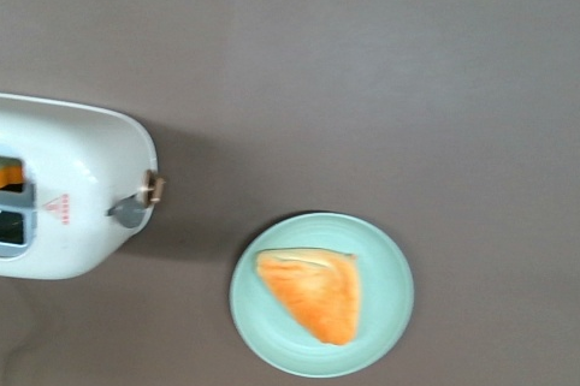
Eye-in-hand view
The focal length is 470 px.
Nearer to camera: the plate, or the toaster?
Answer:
the toaster
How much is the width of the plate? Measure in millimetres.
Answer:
206 millimeters
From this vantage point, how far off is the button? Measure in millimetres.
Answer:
363 millimeters
